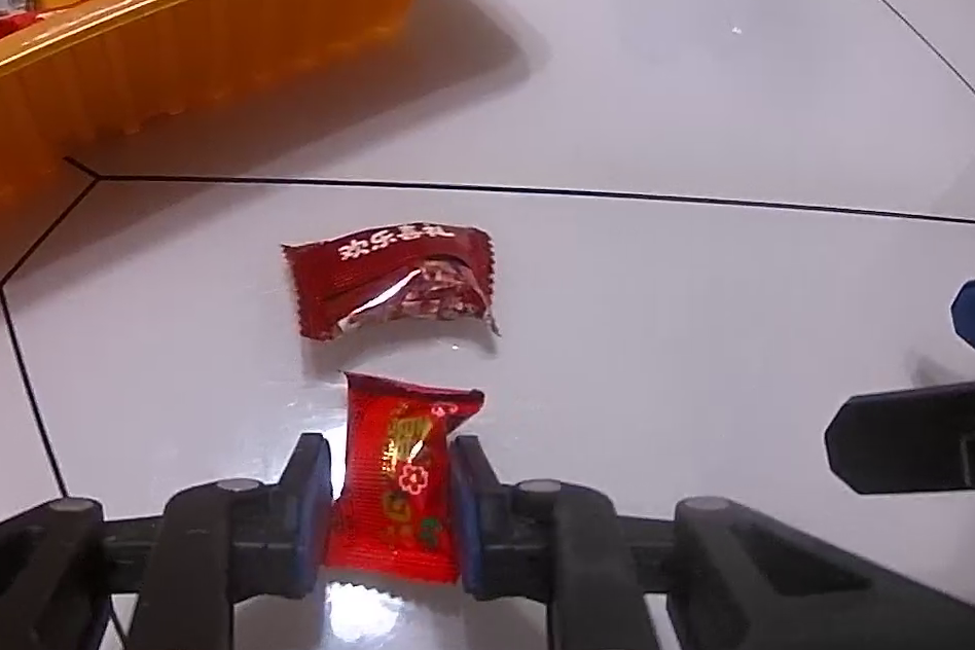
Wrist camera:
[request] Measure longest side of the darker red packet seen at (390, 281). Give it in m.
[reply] 0.052 meters end to end.
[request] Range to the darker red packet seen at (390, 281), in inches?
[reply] Somewhere near 7.4 inches.
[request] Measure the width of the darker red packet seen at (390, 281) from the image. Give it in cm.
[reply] Best guess: 2.5 centimeters.
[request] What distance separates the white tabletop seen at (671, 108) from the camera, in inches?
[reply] I'd say 9.7 inches.
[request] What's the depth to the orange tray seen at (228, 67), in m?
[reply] 0.221 meters or so.
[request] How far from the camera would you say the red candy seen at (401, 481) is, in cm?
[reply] The red candy seen at (401, 481) sits about 14.9 centimeters away.
